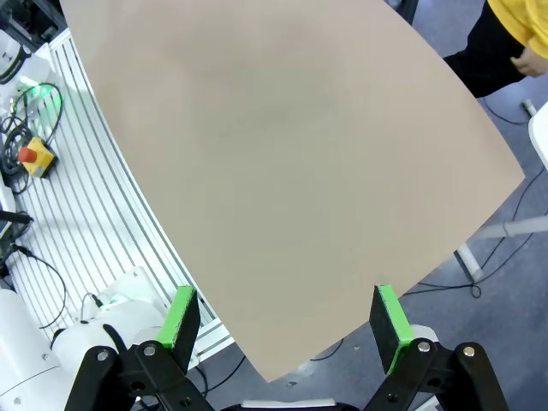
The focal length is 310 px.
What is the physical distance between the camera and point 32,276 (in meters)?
0.62

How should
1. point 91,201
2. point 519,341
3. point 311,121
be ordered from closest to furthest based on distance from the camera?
point 311,121 → point 91,201 → point 519,341

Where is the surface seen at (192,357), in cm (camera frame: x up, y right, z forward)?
(-30.1, -17.0, 57.1)

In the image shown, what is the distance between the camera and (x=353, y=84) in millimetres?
489

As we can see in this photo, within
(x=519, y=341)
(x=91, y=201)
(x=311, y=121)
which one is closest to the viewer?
(x=311, y=121)

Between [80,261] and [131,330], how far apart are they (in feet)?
0.90

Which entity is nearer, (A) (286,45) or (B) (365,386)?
(A) (286,45)

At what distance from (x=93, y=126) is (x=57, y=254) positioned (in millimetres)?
328

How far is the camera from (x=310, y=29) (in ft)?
1.67

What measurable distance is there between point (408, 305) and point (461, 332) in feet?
1.09

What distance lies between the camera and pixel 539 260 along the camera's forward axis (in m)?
1.22

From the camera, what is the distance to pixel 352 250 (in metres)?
0.46

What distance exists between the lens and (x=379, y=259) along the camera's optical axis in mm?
452

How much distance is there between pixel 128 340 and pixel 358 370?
3.630ft

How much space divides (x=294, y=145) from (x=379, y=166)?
0.14m

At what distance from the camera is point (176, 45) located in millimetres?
522

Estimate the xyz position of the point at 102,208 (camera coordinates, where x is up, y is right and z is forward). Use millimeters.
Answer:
(3, -391, 630)

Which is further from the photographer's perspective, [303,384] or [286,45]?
[303,384]

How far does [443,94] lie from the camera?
480 mm

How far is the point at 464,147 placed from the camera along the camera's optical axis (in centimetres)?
46.6

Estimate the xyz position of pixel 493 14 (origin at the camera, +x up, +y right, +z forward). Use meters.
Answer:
(0.502, 0.560, 0.539)

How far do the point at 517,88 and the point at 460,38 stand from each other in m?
0.46

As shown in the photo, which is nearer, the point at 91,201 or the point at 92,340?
the point at 92,340
